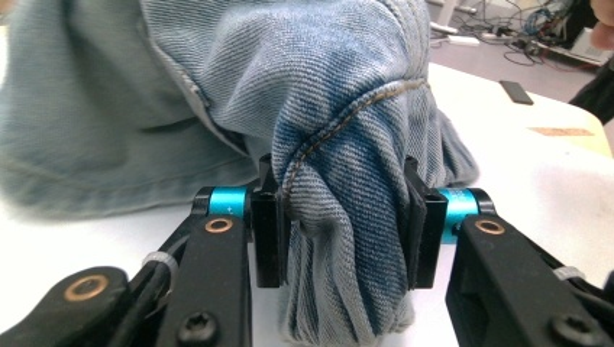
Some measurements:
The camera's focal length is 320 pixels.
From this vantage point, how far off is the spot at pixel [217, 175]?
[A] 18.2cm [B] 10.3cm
A
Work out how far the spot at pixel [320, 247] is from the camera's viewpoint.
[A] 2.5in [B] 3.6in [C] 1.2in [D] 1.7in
B
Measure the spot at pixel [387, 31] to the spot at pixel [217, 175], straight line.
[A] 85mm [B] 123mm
B
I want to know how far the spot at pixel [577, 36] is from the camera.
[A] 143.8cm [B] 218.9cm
B
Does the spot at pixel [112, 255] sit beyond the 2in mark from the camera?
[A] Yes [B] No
A
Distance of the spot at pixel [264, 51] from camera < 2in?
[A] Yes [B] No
B
